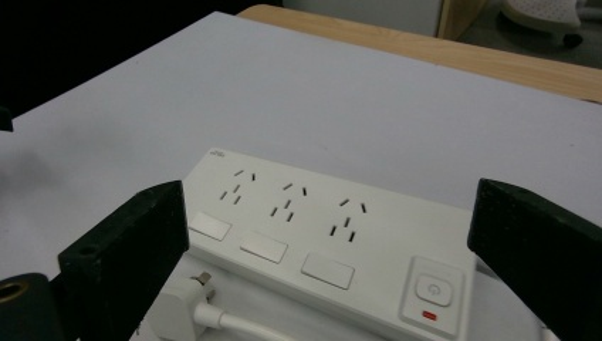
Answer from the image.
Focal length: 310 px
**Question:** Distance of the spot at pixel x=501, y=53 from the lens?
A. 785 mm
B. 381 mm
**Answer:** B

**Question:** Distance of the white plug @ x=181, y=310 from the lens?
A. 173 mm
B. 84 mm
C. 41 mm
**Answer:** A

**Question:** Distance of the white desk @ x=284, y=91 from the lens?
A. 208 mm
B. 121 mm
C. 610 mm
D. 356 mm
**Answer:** D

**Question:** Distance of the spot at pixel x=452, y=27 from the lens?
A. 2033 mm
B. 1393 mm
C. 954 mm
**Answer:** B

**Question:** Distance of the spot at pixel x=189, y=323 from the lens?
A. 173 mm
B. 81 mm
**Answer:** A

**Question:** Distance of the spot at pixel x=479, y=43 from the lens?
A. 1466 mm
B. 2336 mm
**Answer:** A

